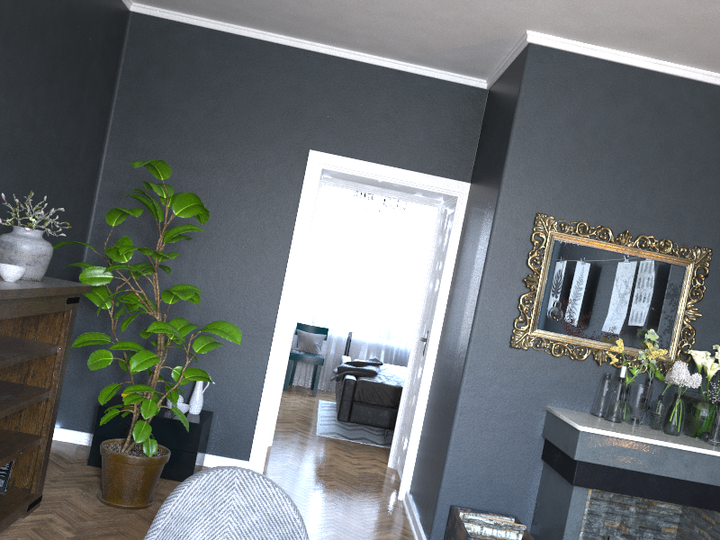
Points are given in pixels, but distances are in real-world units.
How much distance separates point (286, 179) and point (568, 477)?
2785 mm

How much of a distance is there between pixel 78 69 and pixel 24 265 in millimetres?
1593

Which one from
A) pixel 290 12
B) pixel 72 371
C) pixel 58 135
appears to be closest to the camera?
pixel 58 135

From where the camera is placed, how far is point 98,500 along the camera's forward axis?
4.38 metres

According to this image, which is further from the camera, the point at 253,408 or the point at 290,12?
the point at 253,408

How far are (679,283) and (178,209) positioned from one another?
2.83m

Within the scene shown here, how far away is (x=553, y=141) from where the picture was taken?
14.7 ft

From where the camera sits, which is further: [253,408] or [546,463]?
[253,408]

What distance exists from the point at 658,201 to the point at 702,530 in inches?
72.0

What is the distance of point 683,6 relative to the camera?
371 cm

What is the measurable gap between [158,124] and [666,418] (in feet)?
12.3

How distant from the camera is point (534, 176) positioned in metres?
4.47

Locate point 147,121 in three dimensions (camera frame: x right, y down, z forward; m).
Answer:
(-1.44, -1.00, 5.52)

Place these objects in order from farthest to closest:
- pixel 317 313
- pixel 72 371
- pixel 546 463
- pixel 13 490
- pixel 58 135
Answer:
pixel 317 313
pixel 72 371
pixel 58 135
pixel 546 463
pixel 13 490

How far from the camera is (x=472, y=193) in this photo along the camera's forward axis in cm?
538

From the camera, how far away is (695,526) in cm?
427

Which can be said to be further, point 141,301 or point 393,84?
point 393,84

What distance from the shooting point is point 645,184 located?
4501mm

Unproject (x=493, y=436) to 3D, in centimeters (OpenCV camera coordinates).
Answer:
(76, 94, 446)

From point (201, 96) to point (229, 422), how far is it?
2.24 metres

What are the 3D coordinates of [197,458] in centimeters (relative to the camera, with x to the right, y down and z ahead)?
(-103, 120, 505)

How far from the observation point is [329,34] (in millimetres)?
5291

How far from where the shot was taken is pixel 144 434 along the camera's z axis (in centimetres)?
425
